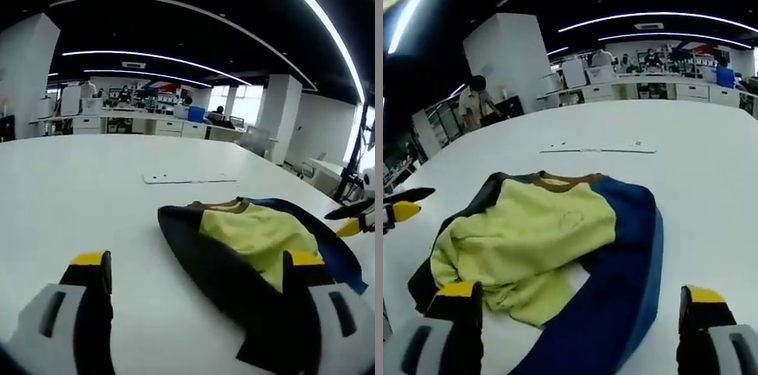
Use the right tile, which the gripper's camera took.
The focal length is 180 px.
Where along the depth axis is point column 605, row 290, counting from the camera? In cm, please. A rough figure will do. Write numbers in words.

Fifteen centimetres

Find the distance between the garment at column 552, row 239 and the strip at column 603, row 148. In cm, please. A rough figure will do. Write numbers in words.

Twenty-nine centimetres

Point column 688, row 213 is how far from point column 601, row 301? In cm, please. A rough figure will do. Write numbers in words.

Sixteen centimetres

